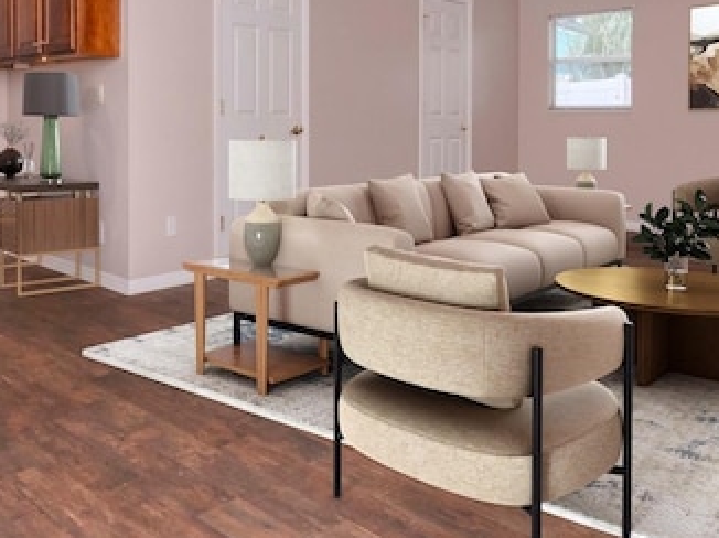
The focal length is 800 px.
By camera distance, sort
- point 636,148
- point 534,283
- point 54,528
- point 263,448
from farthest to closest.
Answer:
point 636,148
point 534,283
point 263,448
point 54,528

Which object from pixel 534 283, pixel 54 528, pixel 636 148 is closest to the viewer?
pixel 54 528

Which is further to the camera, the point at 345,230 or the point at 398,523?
the point at 345,230

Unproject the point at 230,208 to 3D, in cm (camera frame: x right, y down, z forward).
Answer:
(-94, -44, 567)

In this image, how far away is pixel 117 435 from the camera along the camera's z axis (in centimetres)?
283

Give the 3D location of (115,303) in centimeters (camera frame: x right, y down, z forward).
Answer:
(-151, 21, 484)

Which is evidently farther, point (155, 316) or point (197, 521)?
point (155, 316)

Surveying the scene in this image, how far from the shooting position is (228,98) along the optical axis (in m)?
5.57

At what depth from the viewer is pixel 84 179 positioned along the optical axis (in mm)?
5404

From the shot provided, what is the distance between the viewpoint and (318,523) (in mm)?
2292

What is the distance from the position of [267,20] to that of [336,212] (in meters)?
2.80

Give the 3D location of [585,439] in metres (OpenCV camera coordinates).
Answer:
(0.55, 0.42, 2.09)

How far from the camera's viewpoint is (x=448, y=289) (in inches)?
79.2

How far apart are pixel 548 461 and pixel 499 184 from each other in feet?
10.9

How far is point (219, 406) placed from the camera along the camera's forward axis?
314 centimetres

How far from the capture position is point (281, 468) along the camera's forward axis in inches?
104

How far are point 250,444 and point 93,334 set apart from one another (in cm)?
168

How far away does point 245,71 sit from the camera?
5.68m

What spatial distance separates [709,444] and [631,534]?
813mm

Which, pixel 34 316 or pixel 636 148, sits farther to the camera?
pixel 636 148

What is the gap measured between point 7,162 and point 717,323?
440 cm

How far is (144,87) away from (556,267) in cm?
278

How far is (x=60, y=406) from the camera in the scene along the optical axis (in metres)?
3.09
